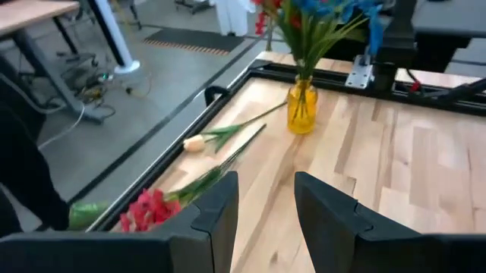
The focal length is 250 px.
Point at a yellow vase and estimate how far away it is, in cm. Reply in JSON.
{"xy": [302, 93], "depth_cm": 50.3}
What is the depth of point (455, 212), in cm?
39.1
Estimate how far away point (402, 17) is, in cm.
51.7
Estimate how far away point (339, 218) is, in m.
0.066
